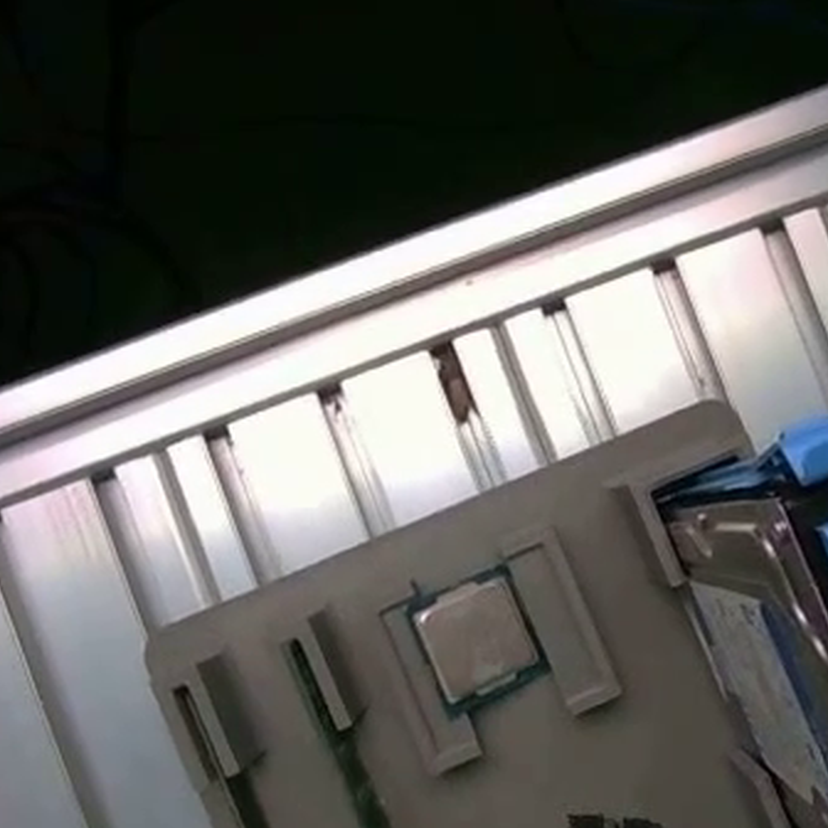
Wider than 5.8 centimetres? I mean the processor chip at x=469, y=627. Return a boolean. False
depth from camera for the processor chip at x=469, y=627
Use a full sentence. The depth of the processor chip at x=469, y=627 is 30.6 centimetres.
